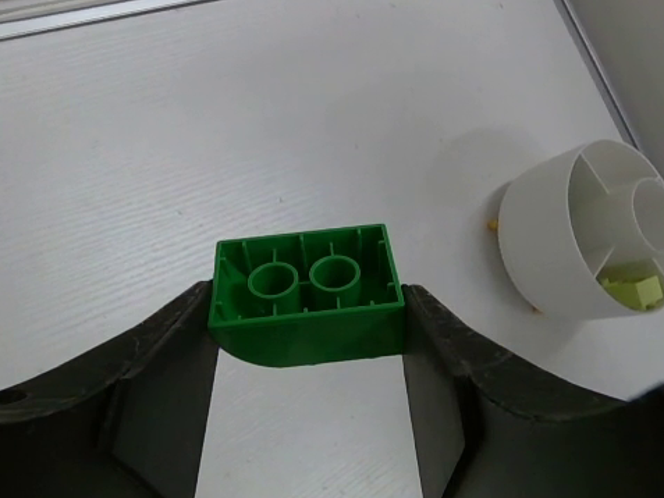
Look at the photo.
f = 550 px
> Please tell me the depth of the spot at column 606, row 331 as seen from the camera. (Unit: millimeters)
546
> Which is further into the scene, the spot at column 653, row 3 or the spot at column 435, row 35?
spot at column 653, row 3
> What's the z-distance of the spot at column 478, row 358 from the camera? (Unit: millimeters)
91
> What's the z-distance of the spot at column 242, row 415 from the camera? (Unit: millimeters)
361
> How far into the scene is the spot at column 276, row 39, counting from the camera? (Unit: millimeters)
435
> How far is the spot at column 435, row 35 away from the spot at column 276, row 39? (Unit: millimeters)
173
